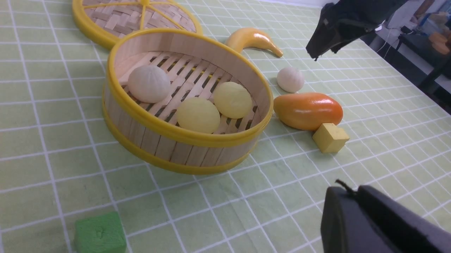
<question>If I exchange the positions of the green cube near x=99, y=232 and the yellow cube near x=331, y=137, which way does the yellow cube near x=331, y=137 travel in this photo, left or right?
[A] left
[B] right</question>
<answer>[A]</answer>
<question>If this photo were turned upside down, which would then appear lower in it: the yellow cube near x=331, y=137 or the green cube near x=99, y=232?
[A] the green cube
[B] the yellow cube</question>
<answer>[B]</answer>
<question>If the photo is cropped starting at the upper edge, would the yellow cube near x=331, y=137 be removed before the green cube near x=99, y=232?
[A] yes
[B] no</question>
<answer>[A]</answer>
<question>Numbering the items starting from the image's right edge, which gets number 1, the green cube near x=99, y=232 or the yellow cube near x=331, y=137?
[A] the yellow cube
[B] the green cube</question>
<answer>[A]</answer>
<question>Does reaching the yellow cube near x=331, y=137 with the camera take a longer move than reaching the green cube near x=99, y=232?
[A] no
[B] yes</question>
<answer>[B]</answer>
